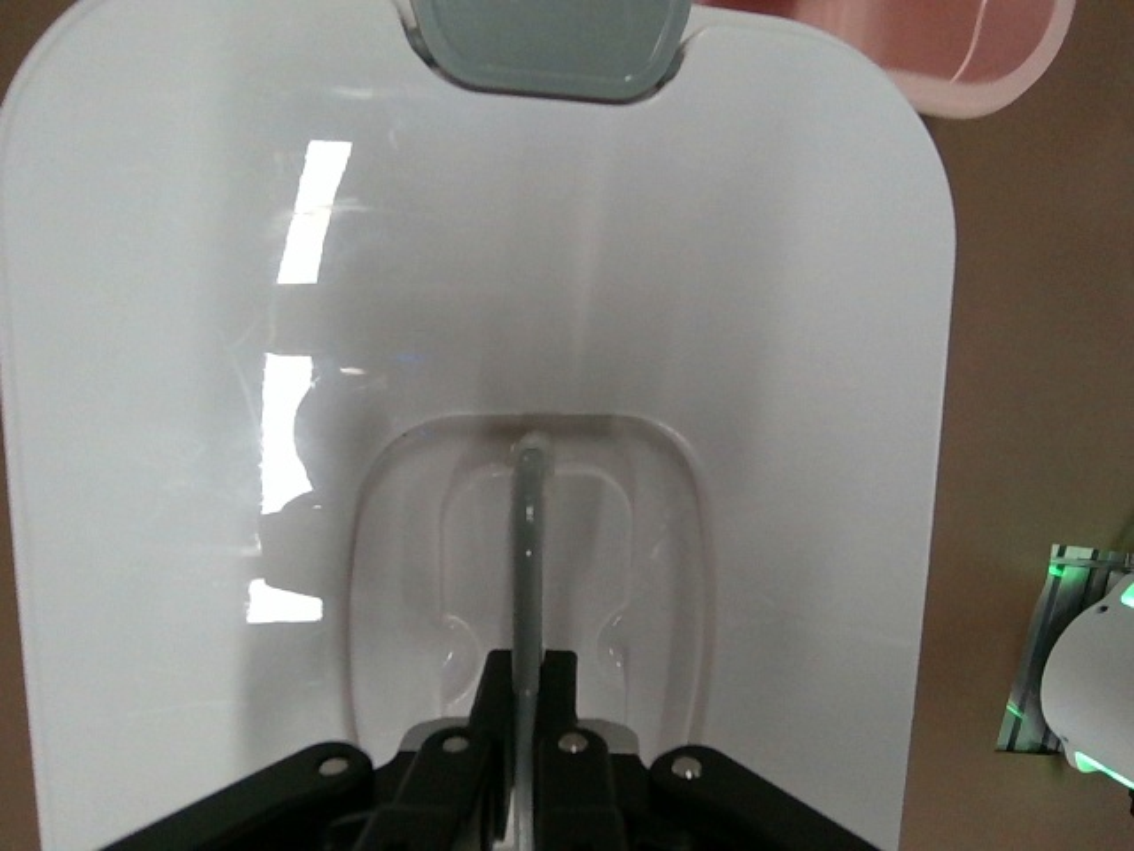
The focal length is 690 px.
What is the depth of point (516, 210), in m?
0.171
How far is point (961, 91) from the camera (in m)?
0.334
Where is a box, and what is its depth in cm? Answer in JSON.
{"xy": [955, 54], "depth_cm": 34.4}
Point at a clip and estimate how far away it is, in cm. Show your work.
Position in the image: (548, 46)
Opposite edges: (417, 52), (679, 52)
Apparent size = 679 - 417 = 262 px
Physical size ≈ 6.3 cm
Depth = focal length * physical size / apparent size = 690 * 6.3 / 262 = 16.6 cm
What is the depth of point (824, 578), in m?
0.191
